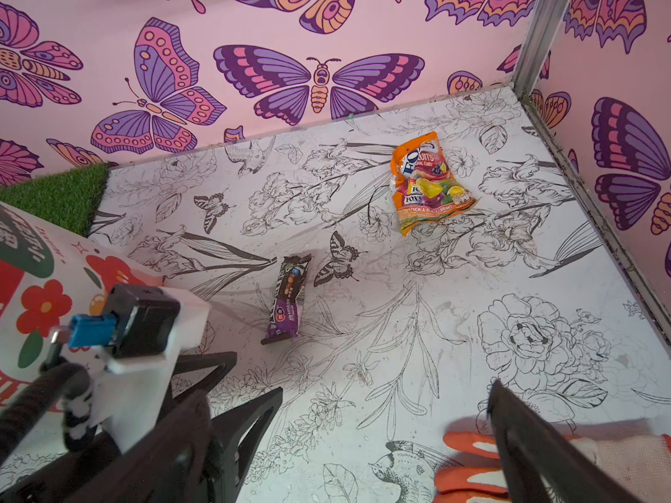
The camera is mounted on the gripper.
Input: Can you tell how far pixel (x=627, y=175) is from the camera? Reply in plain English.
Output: The photo places pixel (x=627, y=175) at a depth of 37.4 cm.
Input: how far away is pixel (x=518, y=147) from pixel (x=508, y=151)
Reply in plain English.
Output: Going straight from pixel (x=508, y=151) to pixel (x=518, y=147) covers 1.8 cm.
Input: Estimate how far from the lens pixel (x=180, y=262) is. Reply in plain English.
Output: In camera coordinates, pixel (x=180, y=262) has a depth of 48.9 cm.
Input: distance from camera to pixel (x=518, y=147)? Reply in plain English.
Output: Relative to the camera, pixel (x=518, y=147) sits at a depth of 45.7 cm.
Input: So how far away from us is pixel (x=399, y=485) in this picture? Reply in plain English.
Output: Judging by eye, pixel (x=399, y=485) is 29.6 cm from the camera.
